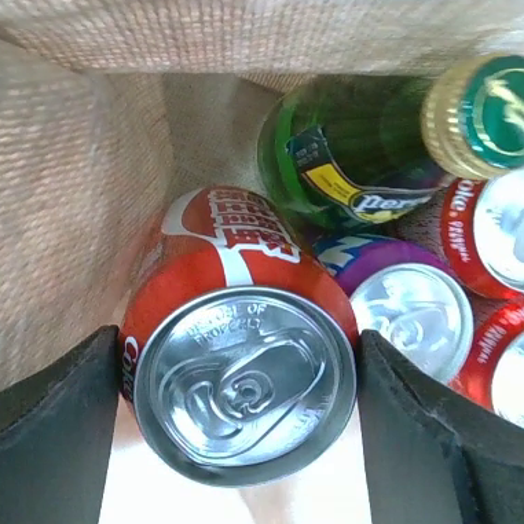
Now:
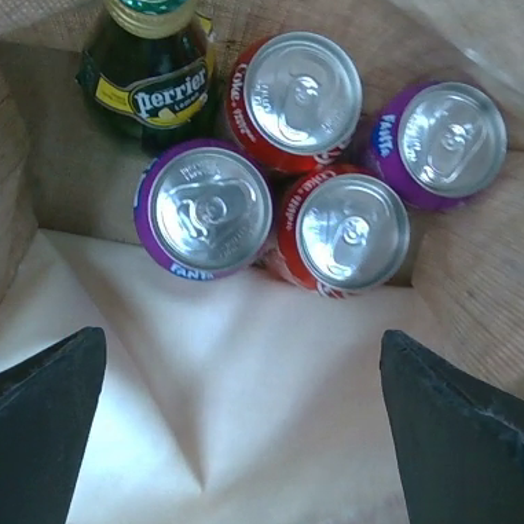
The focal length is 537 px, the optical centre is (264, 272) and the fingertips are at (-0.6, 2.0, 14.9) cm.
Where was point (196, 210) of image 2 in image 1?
[391, 330]
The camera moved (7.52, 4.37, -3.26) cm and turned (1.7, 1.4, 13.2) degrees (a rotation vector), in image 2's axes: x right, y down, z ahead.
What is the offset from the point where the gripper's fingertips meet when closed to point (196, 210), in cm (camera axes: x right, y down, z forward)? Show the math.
Same point in image 1: (391, 330)
Lens distortion: small
Corrected for the turn = (391, 330) rotated by (-1.7, -1.4, -13.2) degrees = (389, 317)
Disparity in x = 389 - 196 = 193 px
Pixels from centre = 389 - 264 = 125 px
Depth = (focal length · move right - pixels from centre · move ahead) / disparity = (537 · 7.52 - 125 · (-3.26)) / 193 = (4038.24 - (-407.5)) / 193 = 4445.74 / 193 = 23.0 cm
Right of the camera = (x - centre x) · depth / focal length = (196 - 264) · 23.0 / 537 = -2.9 cm
Down from the camera = (y - centre y) · depth / focal length = (210 - 272) · 23.0 / 537 = -2.7 cm
Offset = (right, down, depth) - fingertips = (-2.9, -2.7, 23.0) - (-0.6, 2.0, 14.9) = (-2.3, -4.7, 8.1) cm
Is that point where the fingertips would close? no
